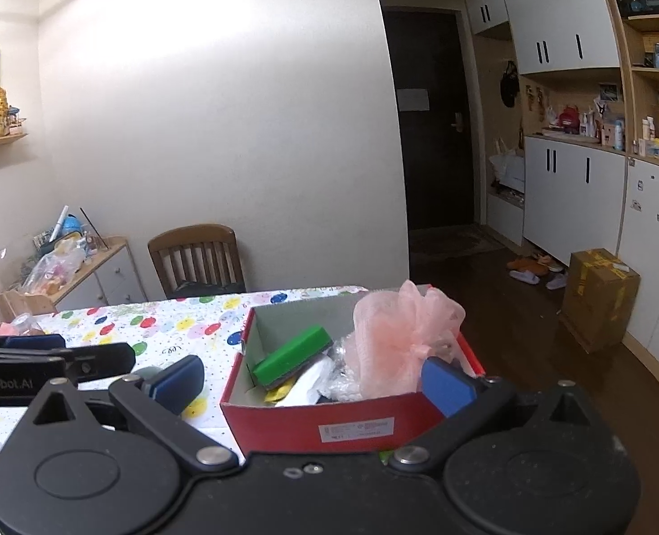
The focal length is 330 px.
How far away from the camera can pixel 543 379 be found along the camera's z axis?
1.216m

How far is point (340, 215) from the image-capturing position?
1.386 m

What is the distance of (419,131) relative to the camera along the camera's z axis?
8.846 feet

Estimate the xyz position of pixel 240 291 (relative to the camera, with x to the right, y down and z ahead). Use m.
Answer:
(-0.364, 0.098, 1.343)

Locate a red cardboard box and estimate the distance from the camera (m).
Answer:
(276, 419), 0.300 m

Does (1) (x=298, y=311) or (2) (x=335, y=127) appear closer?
(1) (x=298, y=311)

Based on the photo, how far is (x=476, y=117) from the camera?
2563mm

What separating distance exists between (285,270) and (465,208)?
7.279ft

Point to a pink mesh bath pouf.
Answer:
[398,339]

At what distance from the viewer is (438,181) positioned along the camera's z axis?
2875mm

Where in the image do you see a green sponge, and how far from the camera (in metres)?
(292, 357), 0.394 metres

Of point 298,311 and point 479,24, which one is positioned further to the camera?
point 479,24

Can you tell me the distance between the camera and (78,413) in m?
0.057

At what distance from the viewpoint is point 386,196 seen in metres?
1.362

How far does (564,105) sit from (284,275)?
2275 mm

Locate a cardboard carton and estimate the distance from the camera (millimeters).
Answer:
[600, 298], 1188 millimeters

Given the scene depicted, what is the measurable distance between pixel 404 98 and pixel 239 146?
6.343ft

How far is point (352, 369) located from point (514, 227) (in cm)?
259.9

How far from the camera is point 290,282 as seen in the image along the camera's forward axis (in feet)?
4.887

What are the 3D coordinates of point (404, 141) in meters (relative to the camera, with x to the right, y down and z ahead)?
(0.656, -1.094, 2.717)

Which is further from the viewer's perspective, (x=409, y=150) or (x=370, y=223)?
(x=409, y=150)
